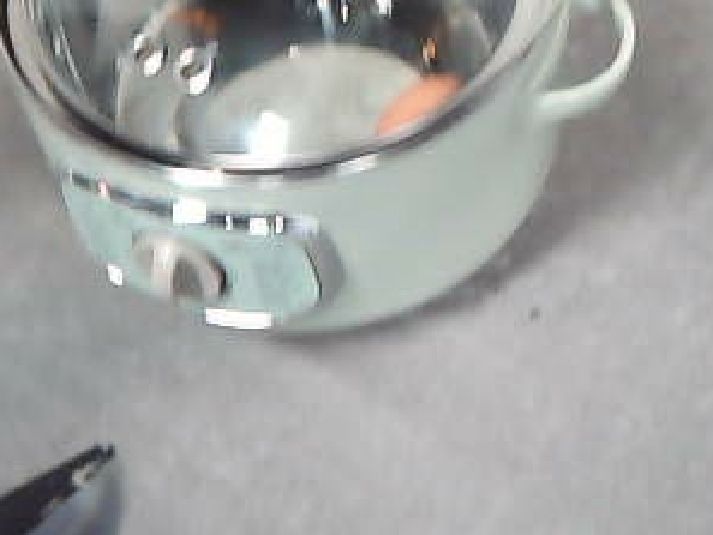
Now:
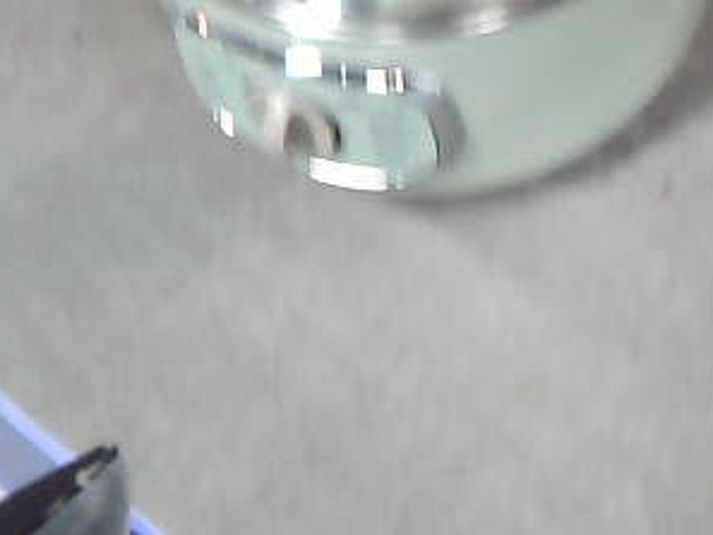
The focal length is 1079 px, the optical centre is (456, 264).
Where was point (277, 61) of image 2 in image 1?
[163, 211]
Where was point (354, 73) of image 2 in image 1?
[237, 219]
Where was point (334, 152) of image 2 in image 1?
[221, 295]
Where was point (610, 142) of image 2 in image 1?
[479, 274]
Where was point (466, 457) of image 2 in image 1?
out of view
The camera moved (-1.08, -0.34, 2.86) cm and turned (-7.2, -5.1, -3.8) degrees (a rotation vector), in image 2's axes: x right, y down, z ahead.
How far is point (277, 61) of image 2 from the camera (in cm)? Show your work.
Match in image 1: (163, 211)
Lens distortion: small
With the camera's turn undone = (163, 211) rotated by (7.2, 5.1, 3.8) degrees = (269, 60)
Parallax in x = 269 - 277 = -8 px, too small to triangulate
Depth ~ 39.2 cm
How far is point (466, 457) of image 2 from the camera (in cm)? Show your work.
Match in image 1: out of view, so can't triangulate
Depth ~ 44.1 cm
